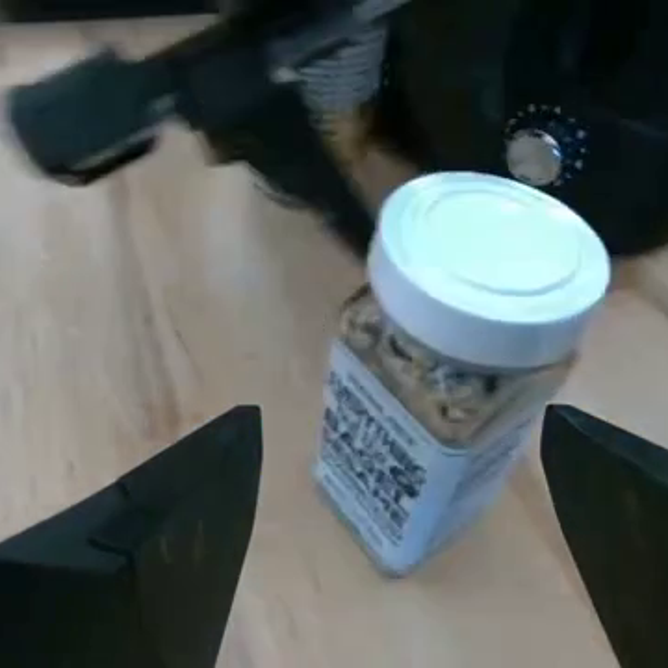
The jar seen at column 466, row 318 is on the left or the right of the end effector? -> right
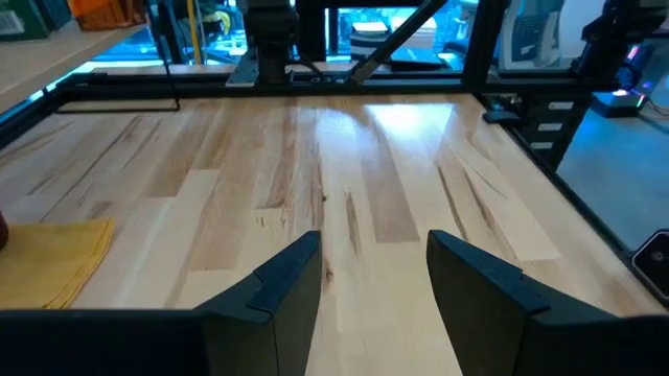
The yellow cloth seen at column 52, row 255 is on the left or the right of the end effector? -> left
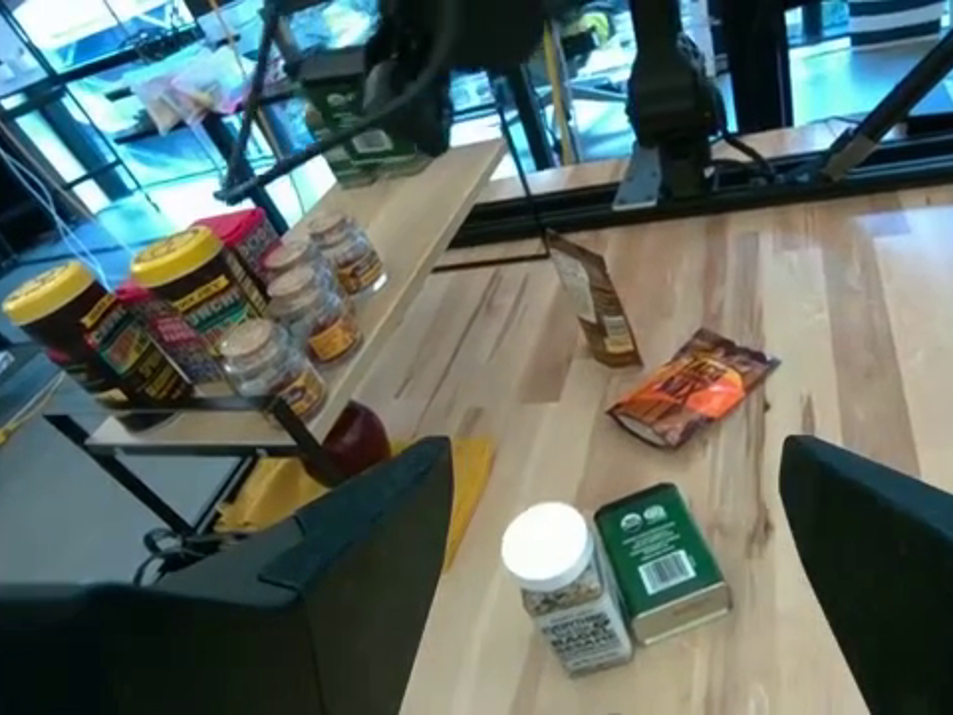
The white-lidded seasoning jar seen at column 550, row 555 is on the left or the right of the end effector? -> left
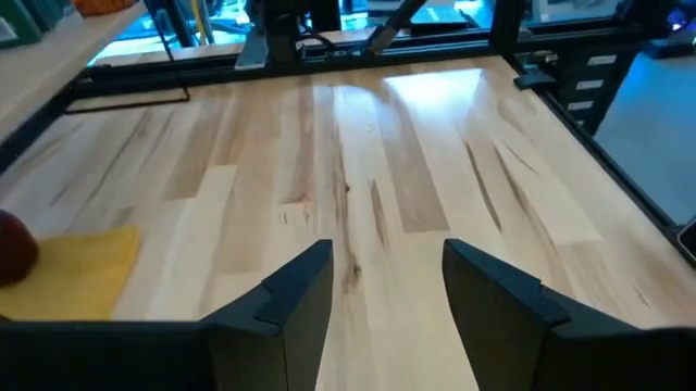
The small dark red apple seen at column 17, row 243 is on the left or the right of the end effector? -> left
